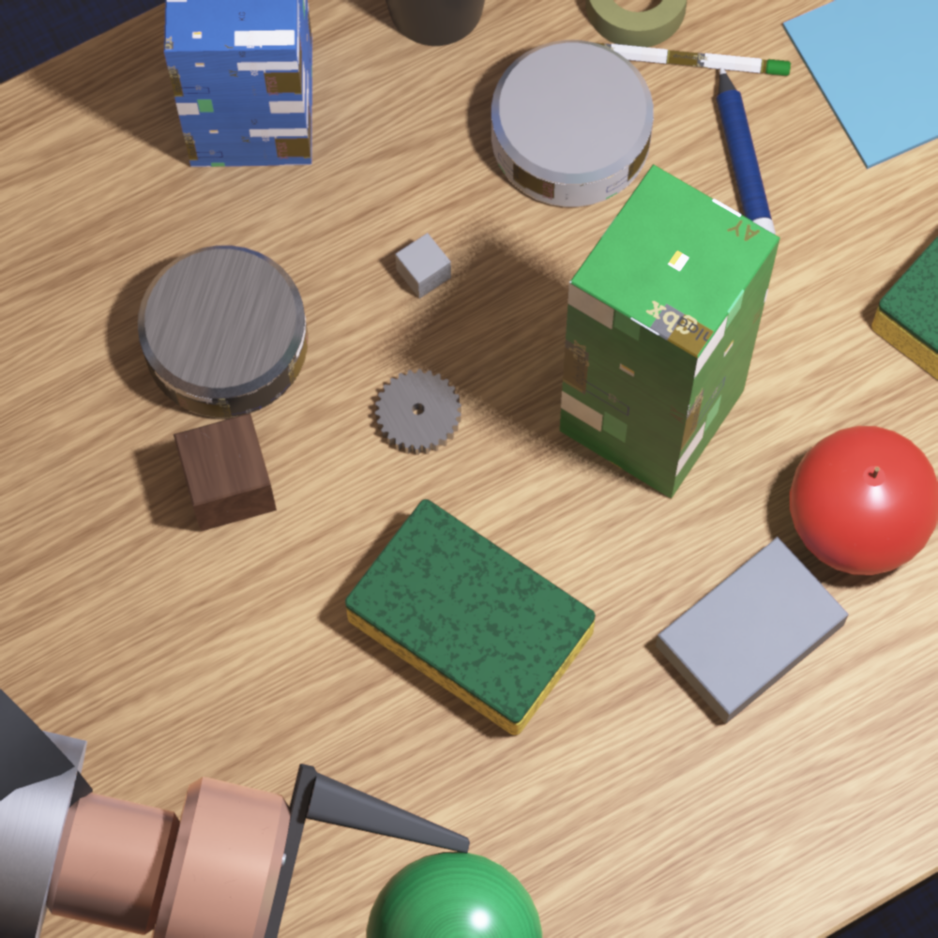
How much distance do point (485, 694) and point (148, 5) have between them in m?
1.244

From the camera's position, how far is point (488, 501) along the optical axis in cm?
133.9

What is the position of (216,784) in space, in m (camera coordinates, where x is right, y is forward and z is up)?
(-0.094, 0.978, -0.117)

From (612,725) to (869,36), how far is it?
40.9cm

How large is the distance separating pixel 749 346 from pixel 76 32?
1.215 m

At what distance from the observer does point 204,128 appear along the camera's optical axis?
136.6 cm

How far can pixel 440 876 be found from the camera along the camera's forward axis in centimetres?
97.4

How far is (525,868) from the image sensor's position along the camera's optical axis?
1273 millimetres

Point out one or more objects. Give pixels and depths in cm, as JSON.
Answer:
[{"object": "marker", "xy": [743, 154], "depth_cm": 139.2}, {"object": "can", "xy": [571, 123], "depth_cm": 137.5}]

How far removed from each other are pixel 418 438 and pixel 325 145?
0.588 ft

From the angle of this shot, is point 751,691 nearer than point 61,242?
Yes

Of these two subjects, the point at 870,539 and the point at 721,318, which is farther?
the point at 870,539

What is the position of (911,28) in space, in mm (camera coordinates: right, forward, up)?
(239, 1428, 238)

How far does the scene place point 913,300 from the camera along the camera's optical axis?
1.340 meters

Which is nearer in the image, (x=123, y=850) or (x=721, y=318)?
(x=123, y=850)

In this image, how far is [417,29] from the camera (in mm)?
1413

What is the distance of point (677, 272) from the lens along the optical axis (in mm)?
1180

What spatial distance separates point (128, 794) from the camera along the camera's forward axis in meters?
1.288
